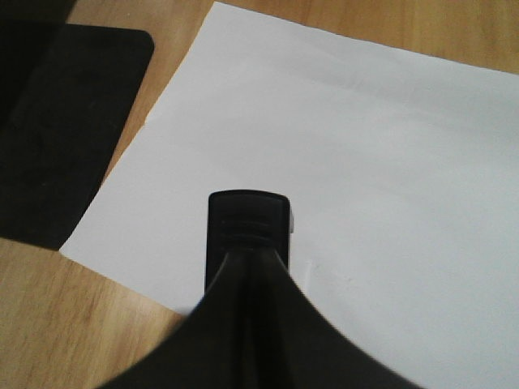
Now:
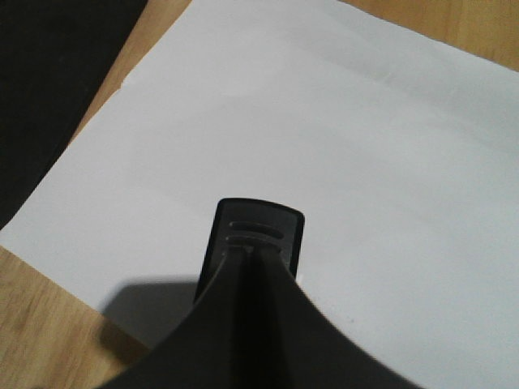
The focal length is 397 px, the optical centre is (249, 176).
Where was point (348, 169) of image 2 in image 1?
[333, 162]
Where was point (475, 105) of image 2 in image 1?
[431, 96]
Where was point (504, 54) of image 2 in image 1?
[453, 51]
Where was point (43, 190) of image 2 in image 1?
[92, 210]
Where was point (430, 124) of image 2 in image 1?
[395, 117]
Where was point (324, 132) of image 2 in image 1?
[311, 134]
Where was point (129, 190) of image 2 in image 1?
[160, 201]
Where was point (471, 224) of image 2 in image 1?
[437, 191]
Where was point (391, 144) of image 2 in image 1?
[365, 137]
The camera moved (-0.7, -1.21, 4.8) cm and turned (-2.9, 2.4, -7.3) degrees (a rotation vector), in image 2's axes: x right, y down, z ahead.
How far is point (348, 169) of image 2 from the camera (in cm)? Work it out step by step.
Match in image 1: (333, 162)
Lens distortion: small
Corrected for the turn = (333, 162) rotated by (2.9, -2.4, 7.3) degrees = (318, 152)
Disparity in x = 318 - 348 = -30 px
Pixels from centre = 318 - 249 = 69 px
Depth = (focal length * move right - pixels from centre * move ahead) / disparity = (397 * (-0.7) - 69 * 4.8) / (-30) = (-277.9 - 331.2) / (-30) = -609.1 / (-30) = 20.3 cm
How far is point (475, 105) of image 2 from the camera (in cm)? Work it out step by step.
Match in image 1: (431, 96)
Lens distortion: small
Corrected for the turn = (431, 96) rotated by (2.9, -2.4, 7.3) degrees = (423, 99)
Disparity in x = 423 - 475 = -52 px
Pixels from centre = 423 - 249 = 174 px
Depth = (focal length * move right - pixels from centre * move ahead) / disparity = (397 * (-0.7) - 174 * 4.8) / (-52) = (-277.9 - 835.2) / (-52) = -1113.1 / (-52) = 21.4 cm
